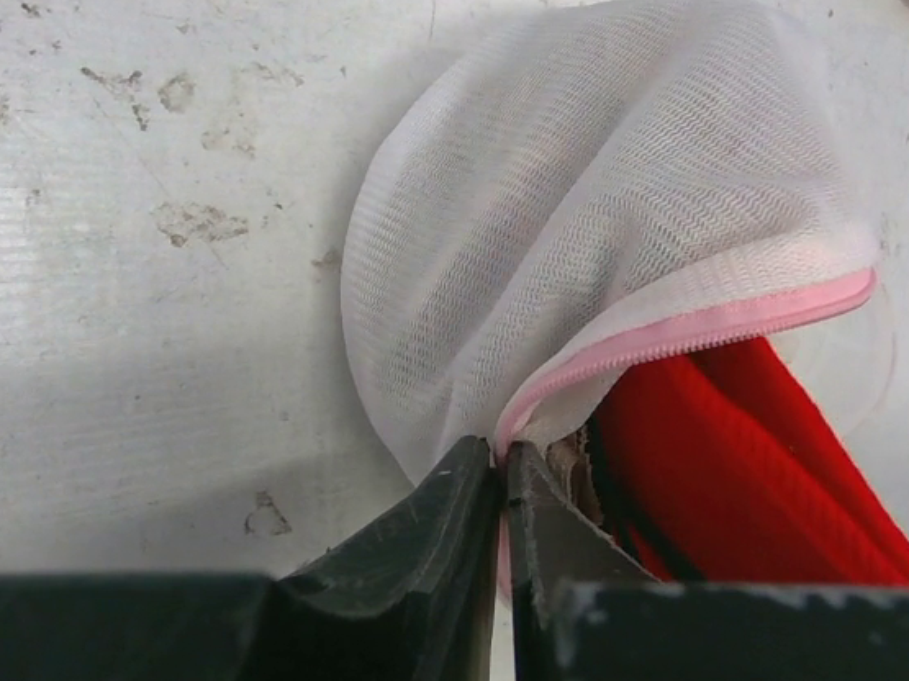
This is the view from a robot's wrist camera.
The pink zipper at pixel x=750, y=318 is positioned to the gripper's right.
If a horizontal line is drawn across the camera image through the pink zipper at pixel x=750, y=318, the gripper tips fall below it.
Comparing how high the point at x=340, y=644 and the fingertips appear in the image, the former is lower.
